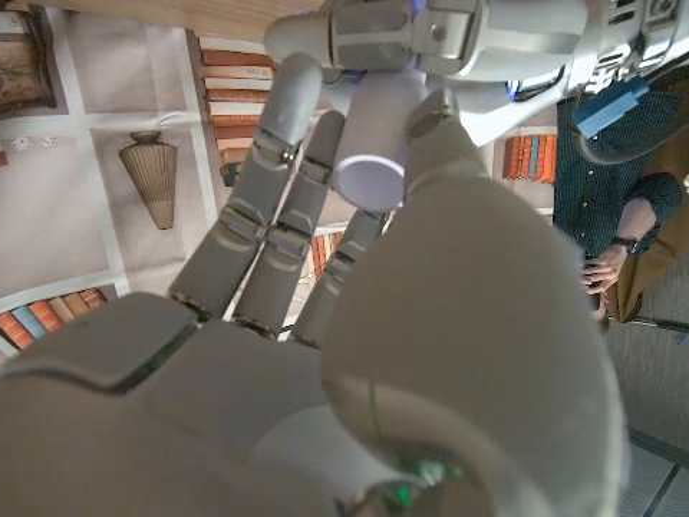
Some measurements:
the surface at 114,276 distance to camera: 46.2 cm
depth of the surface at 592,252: 115.6 cm
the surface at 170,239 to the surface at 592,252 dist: 131.0 cm
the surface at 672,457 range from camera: 154.7 cm
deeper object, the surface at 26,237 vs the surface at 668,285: the surface at 668,285
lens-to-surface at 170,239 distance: 49.5 cm
